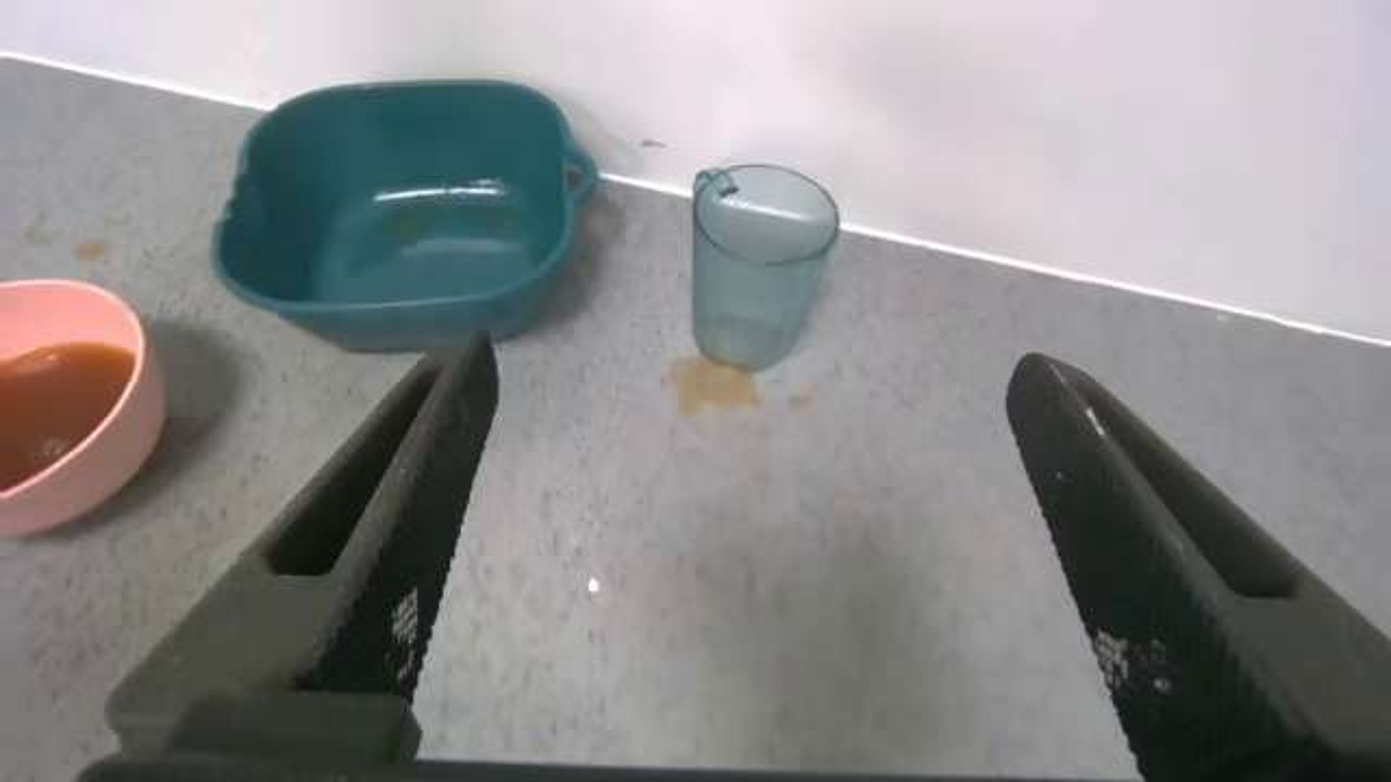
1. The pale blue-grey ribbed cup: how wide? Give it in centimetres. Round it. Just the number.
8
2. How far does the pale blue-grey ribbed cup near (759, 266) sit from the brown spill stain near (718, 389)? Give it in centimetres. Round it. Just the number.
11
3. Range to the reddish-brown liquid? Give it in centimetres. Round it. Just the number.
40
